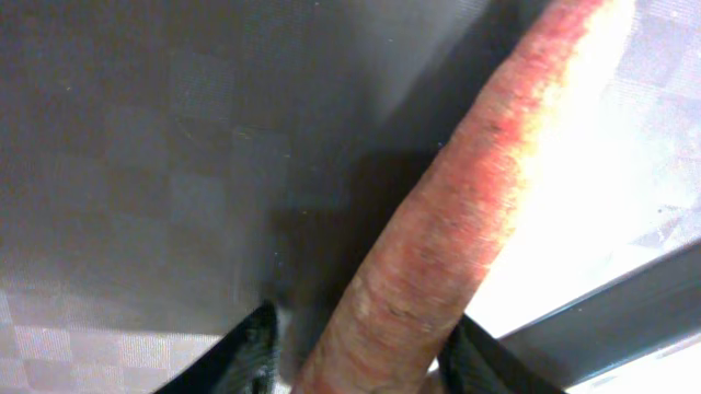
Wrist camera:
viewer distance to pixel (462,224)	0.067 m
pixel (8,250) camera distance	0.081 m
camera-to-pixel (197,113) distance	0.071 m
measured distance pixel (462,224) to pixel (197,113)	0.057 m
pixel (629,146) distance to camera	0.082 m
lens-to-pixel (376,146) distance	0.077 m
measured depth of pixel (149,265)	0.086 m
